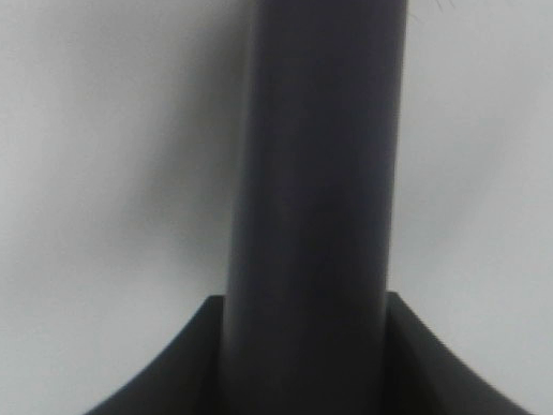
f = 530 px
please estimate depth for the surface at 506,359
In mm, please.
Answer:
250 mm
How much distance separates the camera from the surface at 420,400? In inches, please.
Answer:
3.2 in
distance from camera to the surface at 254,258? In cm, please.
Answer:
8.9 cm
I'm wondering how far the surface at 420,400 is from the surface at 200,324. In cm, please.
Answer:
4.2 cm
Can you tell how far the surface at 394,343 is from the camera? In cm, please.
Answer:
9.6 cm
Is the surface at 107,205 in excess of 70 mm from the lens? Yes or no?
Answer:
yes
